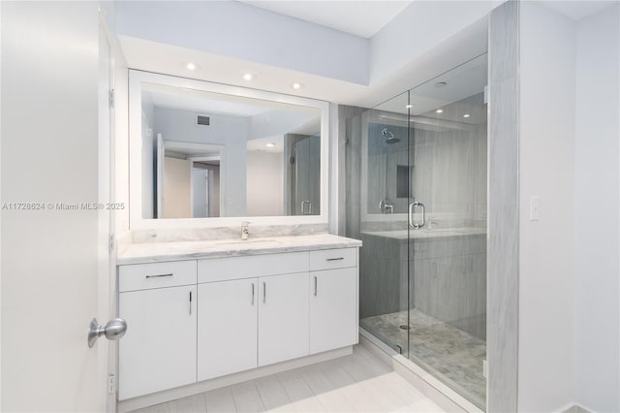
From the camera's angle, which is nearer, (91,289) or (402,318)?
(91,289)

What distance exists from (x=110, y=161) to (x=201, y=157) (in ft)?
3.14

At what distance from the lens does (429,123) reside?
242 cm

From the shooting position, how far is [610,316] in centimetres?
156

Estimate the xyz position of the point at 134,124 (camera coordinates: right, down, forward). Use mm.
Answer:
(-1307, -608, 2209)

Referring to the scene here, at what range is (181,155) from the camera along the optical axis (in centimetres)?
245

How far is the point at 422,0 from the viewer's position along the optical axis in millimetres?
1903

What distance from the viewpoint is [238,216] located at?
262cm

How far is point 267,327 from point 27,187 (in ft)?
6.25

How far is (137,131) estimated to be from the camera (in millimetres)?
2217

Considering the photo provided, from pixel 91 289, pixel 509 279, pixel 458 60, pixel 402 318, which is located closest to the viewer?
pixel 91 289

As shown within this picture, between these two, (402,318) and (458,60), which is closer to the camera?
(458,60)

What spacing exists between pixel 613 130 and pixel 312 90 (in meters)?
1.98

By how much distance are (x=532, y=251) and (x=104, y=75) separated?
2.29 meters

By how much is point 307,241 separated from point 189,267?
937 millimetres

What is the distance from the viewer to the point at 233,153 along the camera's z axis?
2633 mm

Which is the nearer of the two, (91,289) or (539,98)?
(91,289)

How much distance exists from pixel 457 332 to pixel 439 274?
46cm

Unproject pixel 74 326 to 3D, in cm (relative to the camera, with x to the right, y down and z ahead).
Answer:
(-44, 22, 55)

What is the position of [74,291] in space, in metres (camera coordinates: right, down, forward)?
(-0.44, 0.16, 0.56)

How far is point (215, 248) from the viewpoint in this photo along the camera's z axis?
2029 mm

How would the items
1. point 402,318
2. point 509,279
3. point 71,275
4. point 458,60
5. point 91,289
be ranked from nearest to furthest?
1. point 71,275
2. point 91,289
3. point 509,279
4. point 458,60
5. point 402,318

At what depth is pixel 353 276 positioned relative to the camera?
2430 mm
